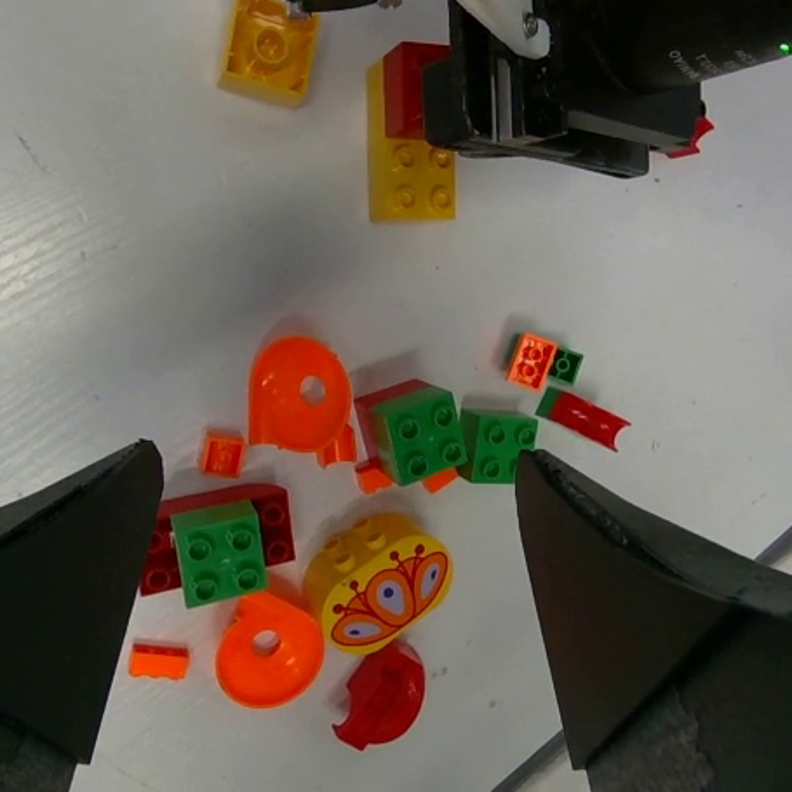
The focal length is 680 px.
**Which way, left or right in the camera's view, would the yellow lego brick at (x=270, y=47) move if kicked on the side turned away from the red lego brick at (x=406, y=61)?
(A) right (B) left**
A

**Wedging a spacer between the yellow lego brick at (x=270, y=47) and the red lego brick at (x=406, y=61), should it be placed just right or left of the yellow lego brick at (x=270, y=47) in the image?
(A) left (B) right**
B

